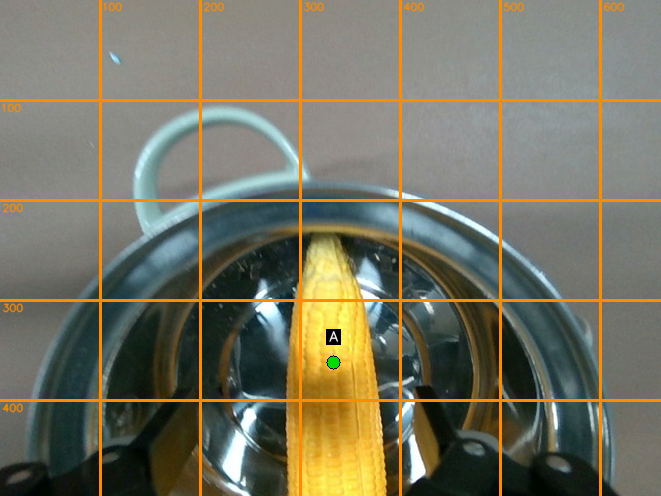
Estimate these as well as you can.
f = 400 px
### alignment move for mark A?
11 mm to the right and 9 mm up.

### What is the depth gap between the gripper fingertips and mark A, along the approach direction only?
13 mm.

